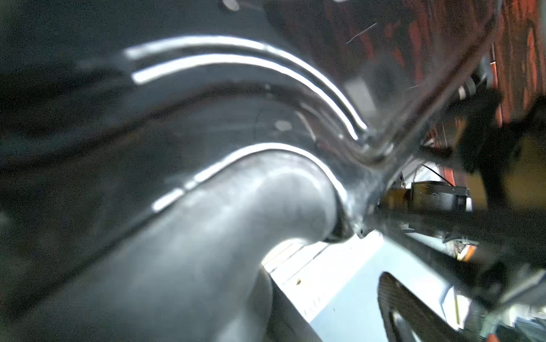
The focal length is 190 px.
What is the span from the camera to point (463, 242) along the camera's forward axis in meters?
0.15

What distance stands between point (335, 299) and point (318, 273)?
73mm

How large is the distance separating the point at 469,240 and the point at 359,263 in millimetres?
310

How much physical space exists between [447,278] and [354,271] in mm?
325

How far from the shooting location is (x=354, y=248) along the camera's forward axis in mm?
408

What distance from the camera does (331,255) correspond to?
373mm

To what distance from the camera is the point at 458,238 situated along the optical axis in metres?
0.15

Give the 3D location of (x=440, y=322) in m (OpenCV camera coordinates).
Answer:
(0.060, 0.052, 0.069)

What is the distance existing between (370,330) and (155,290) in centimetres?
51.8

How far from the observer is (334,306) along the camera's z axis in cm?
37.1

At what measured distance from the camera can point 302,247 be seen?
337mm

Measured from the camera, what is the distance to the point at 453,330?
66 mm

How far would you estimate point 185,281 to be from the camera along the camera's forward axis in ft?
0.31

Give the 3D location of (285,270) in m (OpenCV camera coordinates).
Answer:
(0.016, 0.154, 0.315)

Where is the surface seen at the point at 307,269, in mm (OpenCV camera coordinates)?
(56, 164, 338)

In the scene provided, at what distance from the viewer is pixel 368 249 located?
0.43 metres
